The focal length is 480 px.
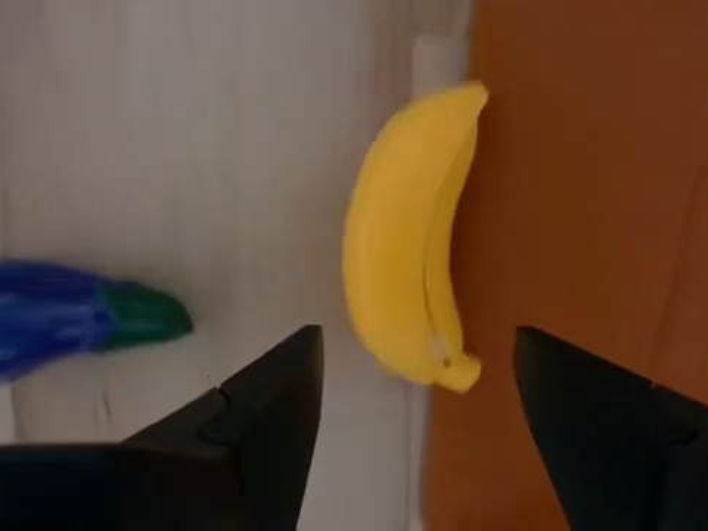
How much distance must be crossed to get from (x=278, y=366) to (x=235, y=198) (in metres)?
0.09

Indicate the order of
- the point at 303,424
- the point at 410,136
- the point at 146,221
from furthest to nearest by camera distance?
the point at 146,221, the point at 410,136, the point at 303,424

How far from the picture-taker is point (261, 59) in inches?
6.16

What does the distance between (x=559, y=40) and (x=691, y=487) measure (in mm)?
144

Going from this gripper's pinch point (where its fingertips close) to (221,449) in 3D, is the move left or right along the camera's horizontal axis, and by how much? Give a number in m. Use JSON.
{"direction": "left", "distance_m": 0.031}

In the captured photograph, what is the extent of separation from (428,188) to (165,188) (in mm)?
85

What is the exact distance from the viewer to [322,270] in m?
0.17

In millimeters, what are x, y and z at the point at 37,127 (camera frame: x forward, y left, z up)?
(155, 99, 43)

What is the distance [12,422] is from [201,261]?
0.274ft

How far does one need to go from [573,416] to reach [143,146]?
0.478 feet

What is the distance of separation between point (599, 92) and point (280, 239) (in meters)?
0.12

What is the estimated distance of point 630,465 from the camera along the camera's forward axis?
0.210ft

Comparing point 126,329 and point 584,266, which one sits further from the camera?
point 584,266

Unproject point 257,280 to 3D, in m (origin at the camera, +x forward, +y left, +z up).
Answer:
(0.164, 0.033, -0.005)

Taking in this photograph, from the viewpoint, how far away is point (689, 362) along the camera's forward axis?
173 millimetres

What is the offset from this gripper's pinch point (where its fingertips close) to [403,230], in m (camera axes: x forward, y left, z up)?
(0.030, 0.001, 0.030)

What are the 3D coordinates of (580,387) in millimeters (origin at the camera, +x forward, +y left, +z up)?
(76, -37, -20)

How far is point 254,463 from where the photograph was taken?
64 millimetres

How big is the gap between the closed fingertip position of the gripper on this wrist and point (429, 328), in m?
0.03

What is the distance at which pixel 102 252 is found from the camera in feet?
0.53

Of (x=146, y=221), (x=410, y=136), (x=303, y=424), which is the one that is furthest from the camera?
(x=146, y=221)

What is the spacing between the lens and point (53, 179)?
15.7 centimetres

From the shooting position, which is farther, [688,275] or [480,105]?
[688,275]

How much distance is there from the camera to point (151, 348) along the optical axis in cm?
16.4

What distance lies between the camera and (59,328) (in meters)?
0.14

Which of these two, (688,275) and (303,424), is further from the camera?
(688,275)

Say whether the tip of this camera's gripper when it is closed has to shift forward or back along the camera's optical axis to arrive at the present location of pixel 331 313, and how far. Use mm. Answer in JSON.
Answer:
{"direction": "forward", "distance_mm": 58}
